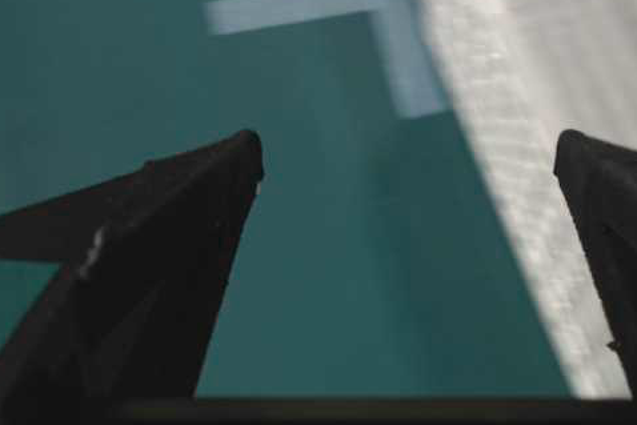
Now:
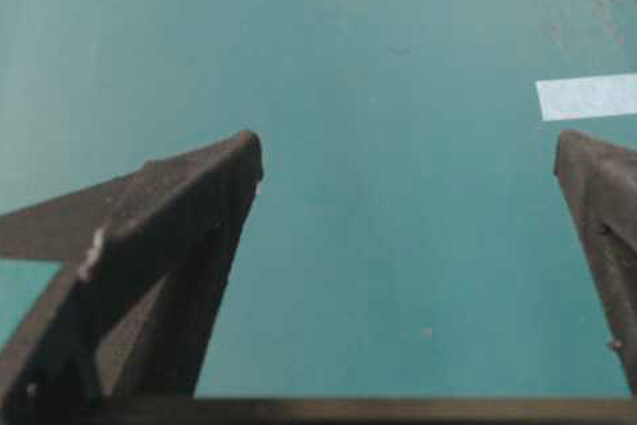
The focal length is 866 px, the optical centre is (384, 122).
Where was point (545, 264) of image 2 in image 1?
out of view
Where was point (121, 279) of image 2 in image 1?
on the gripper
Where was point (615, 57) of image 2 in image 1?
out of view
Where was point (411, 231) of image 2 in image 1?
out of view
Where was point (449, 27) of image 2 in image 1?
out of view
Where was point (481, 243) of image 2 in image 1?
out of view
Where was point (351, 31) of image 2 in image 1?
out of view
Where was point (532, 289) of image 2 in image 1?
out of view
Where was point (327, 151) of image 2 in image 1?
out of view
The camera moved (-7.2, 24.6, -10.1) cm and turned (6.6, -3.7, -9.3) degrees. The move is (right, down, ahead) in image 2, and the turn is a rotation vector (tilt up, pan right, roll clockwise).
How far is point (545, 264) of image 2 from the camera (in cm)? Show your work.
Match in image 1: out of view, so can't triangulate
Depth by eye ≈ 28.6 cm
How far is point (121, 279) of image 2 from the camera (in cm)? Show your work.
Match in image 1: it moves with the camera, so can't triangulate
Depth by eye ≈ 9.6 cm
